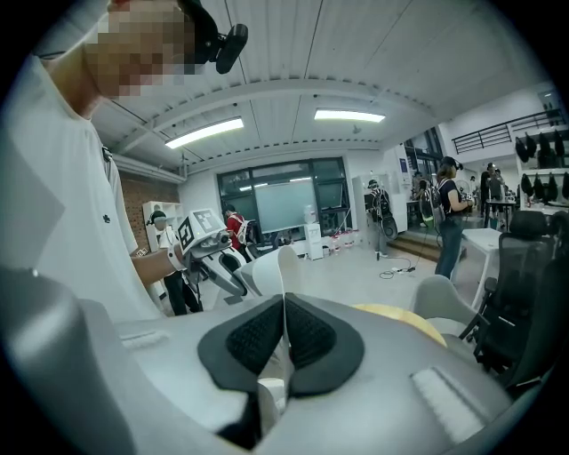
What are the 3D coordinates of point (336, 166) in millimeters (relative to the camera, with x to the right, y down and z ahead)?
(1491, -1769, 3512)

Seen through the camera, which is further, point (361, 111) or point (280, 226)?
point (280, 226)

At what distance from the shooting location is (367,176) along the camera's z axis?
281.6 centimetres

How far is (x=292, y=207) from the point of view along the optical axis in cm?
360.0

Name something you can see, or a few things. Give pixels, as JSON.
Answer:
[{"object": "cloth", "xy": [268, 269]}]

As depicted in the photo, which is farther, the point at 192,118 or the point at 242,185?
the point at 242,185

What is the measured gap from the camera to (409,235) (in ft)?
9.00

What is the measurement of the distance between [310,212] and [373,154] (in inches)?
105.53

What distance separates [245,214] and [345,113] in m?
3.11

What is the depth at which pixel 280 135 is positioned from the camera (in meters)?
2.54

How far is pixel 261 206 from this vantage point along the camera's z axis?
354.8cm

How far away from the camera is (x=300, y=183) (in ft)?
11.63

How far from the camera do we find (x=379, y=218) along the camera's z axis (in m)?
2.45

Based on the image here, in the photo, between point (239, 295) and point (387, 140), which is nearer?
point (239, 295)

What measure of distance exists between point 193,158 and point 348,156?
3.96 m

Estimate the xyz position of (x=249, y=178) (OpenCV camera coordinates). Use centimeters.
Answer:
(-94.0, -135.2, 343.5)

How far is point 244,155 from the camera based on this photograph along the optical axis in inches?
117.31

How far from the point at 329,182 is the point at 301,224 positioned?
1408 mm
